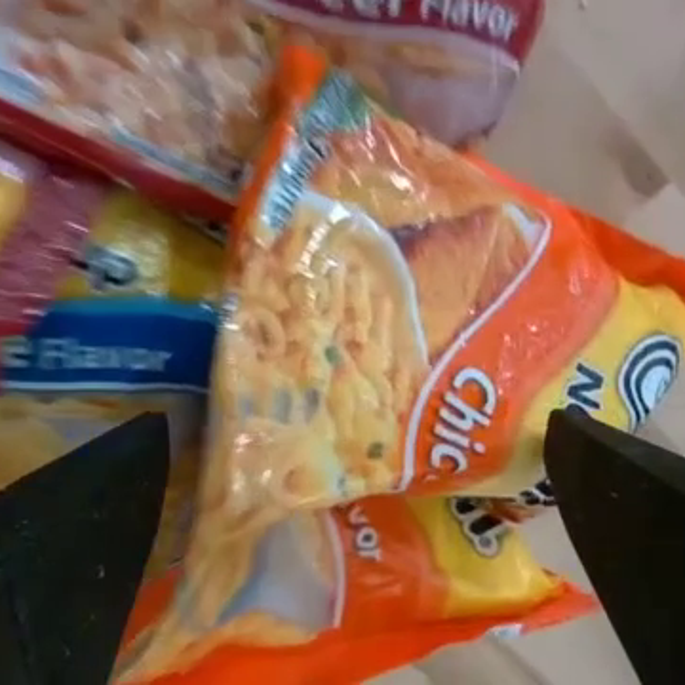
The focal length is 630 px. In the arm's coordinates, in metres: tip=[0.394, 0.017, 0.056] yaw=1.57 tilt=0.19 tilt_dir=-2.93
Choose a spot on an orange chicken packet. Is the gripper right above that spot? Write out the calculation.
Orange chicken packet: at (413, 381)
Where the gripper would land: (375, 447)
Offset right in the image ≈ 0.006 m
Offset up in the image ≈ 0.012 m
Image right, in the arm's axes = (cos(yaw), sin(yaw)) = (cos(1.57), sin(1.57)) = (0.001, 1.000)
Image up, in the arm's axes = (-sin(yaw), cos(yaw)) = (-1.000, 0.001)
Move = offset right × image right + offset up × image up = 0.006 × (0.001, 1.000) + 0.012 × (-1.000, 0.001) = (-0.012, 0.006) m
New position = tip + move = (0.394, 0.017) + (-0.012, 0.006) = (0.382, 0.023) m
Length of the move = √((-0.012)² + 0.006²) = 0.013 m
Lined up (within 0.02 m)? 0.013 < 0.02, so yes
